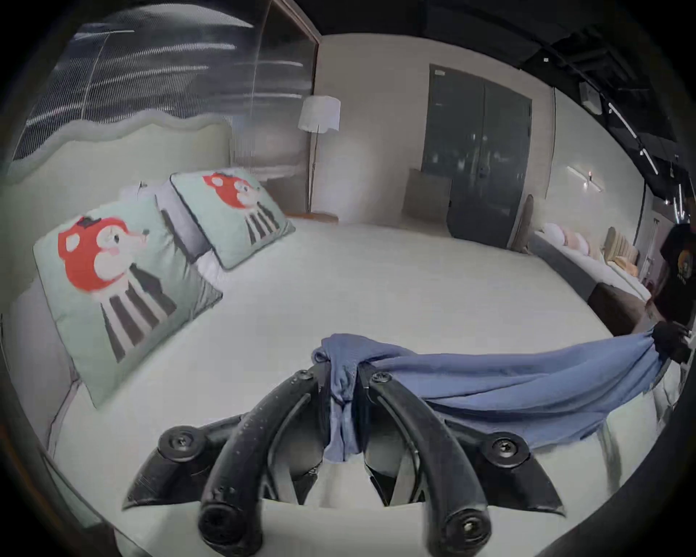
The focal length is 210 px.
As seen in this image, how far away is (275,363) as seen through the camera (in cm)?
31.6

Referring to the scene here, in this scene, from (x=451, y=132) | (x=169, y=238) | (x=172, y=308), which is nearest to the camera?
(x=172, y=308)

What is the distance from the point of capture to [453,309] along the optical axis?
0.475m

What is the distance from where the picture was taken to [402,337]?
39.0cm

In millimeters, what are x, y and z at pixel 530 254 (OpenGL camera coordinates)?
(2306, 307, -1942)

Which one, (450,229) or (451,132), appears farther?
(450,229)

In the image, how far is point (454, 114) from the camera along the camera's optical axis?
66.66 inches

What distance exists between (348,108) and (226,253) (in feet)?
7.661

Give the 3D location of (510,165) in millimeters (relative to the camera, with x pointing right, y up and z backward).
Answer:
(2047, 1426, -1814)

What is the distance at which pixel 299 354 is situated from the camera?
338 mm

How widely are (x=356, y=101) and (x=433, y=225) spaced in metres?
1.753

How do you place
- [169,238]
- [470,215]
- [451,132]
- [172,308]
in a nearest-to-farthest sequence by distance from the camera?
[172,308], [169,238], [451,132], [470,215]

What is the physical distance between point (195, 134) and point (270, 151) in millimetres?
907

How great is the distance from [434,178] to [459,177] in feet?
3.166

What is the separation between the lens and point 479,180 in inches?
79.76

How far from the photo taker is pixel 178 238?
0.524 meters

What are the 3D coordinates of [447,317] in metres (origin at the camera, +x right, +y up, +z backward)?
(0.235, -0.092, -0.447)

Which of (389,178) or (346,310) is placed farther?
(389,178)

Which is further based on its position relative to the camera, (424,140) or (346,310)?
(424,140)

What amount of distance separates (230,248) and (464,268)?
2.639 feet

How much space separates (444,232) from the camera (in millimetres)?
1414

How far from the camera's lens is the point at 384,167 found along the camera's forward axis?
2168 millimetres

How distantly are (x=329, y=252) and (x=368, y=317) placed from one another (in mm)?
346
